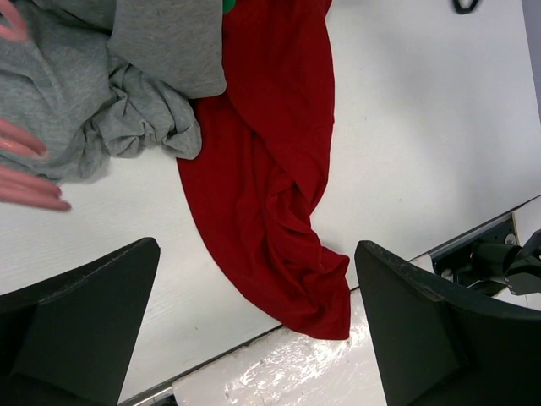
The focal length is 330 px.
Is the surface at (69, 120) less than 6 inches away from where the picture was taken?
no
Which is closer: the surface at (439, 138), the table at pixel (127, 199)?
the table at pixel (127, 199)
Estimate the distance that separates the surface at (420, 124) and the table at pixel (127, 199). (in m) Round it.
0.43 metres
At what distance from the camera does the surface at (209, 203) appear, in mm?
367 millimetres
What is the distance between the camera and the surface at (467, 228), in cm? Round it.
55 centimetres
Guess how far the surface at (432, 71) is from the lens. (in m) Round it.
0.50 metres
